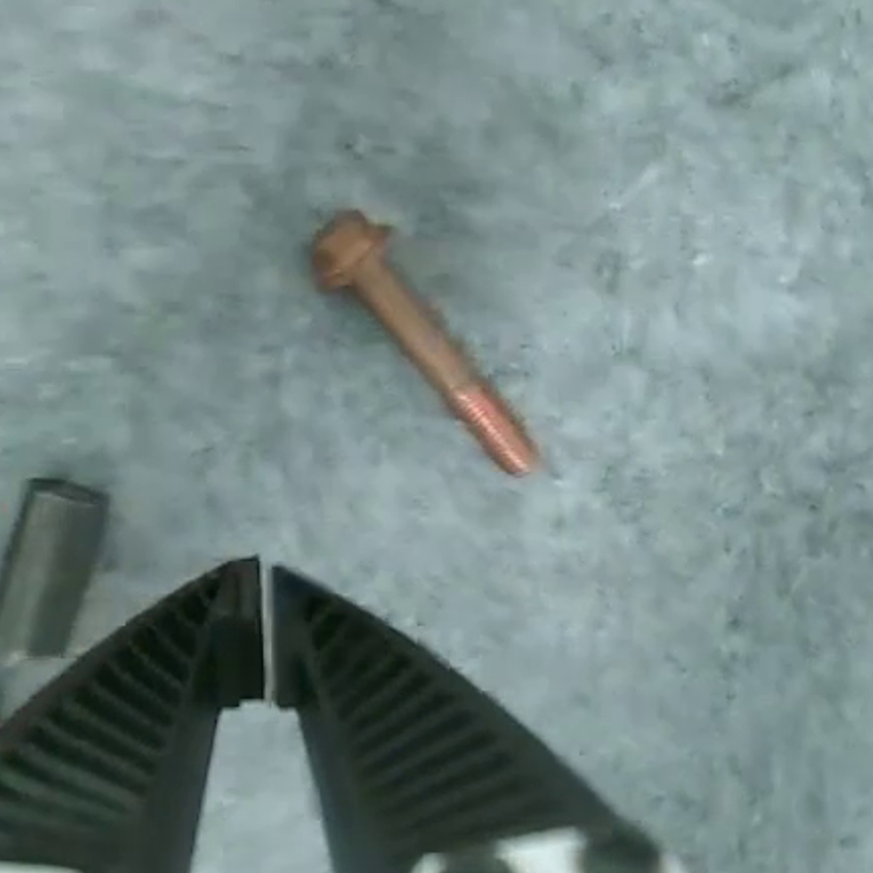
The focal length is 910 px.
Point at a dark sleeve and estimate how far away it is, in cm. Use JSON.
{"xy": [51, 564], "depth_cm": 18.6}
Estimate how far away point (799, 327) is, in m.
0.24
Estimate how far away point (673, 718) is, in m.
0.25
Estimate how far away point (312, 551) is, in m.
0.22
